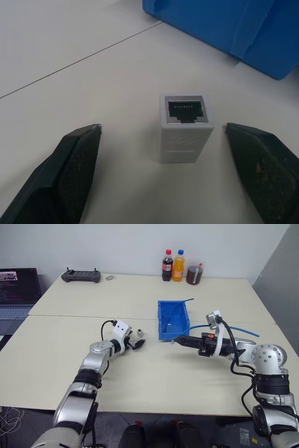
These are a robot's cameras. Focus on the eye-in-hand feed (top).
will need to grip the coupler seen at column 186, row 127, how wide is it around 2.0 centimetres
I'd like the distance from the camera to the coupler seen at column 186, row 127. around 7.3 centimetres
